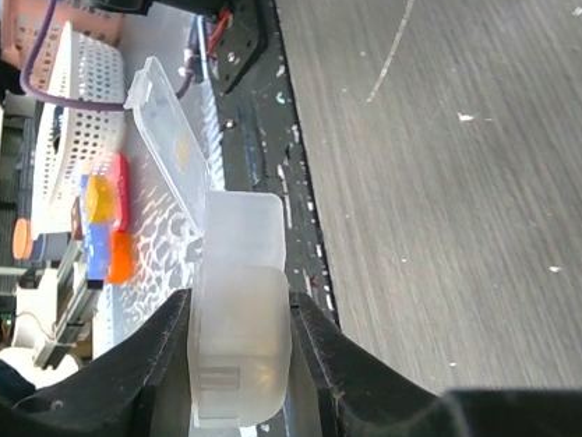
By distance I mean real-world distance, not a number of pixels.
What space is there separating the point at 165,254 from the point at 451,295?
0.374m

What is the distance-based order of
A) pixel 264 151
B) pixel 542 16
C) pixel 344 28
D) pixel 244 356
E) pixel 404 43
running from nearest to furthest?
pixel 244 356 → pixel 542 16 → pixel 404 43 → pixel 344 28 → pixel 264 151

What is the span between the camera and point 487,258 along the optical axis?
22.9 cm

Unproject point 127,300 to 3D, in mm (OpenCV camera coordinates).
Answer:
(-202, 101, 660)

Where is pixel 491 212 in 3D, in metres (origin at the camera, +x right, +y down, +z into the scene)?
(0.082, -0.002, 0.231)

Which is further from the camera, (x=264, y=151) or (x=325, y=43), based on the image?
(x=264, y=151)

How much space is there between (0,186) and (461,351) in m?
3.925

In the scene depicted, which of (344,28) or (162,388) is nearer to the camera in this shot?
(162,388)

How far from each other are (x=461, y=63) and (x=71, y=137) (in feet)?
1.907

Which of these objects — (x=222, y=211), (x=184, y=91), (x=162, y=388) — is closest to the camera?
(x=162, y=388)

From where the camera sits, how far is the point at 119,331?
67.7cm

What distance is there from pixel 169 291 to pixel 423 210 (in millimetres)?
336

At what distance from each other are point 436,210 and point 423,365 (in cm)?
7.1

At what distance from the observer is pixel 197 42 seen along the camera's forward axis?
0.552m

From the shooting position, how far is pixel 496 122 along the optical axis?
0.771ft

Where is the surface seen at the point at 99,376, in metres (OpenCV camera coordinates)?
(-0.030, 0.025, 0.084)

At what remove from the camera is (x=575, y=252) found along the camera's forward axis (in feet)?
0.653

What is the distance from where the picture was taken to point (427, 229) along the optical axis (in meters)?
0.259

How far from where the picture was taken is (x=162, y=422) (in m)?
0.085

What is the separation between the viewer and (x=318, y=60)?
0.358 metres

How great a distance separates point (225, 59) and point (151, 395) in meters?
0.422

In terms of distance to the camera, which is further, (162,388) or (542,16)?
(542,16)

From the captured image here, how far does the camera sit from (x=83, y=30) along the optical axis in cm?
81.5
